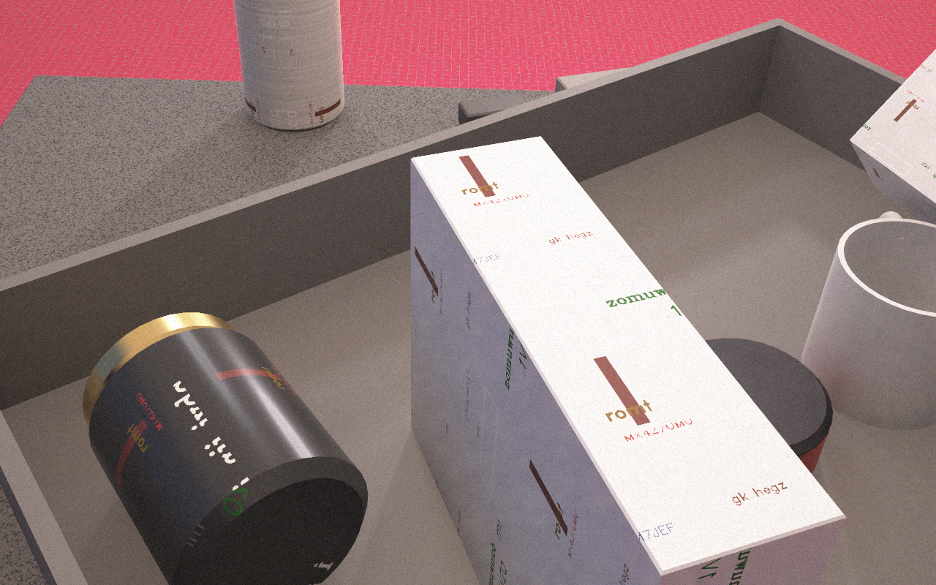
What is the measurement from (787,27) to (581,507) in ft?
1.783

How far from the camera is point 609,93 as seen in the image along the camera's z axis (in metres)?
0.681

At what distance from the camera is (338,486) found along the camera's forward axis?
0.415 meters

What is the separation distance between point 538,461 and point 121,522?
23.2 cm

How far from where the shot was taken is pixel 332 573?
46.1cm

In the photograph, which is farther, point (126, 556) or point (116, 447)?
point (126, 556)

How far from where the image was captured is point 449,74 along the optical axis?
245.2 centimetres

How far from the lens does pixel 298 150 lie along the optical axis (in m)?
0.739

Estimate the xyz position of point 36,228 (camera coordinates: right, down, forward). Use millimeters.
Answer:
(-276, -41, 657)

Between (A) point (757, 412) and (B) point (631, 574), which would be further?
(A) point (757, 412)

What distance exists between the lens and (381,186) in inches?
23.76

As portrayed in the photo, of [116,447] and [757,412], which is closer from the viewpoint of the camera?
[757,412]

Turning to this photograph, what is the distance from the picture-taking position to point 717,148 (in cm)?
75.5

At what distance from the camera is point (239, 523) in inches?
15.37

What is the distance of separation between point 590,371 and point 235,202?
0.953 feet

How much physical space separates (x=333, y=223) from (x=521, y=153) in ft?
0.642

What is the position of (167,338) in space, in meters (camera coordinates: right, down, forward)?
(-0.131, 0.020, 0.448)
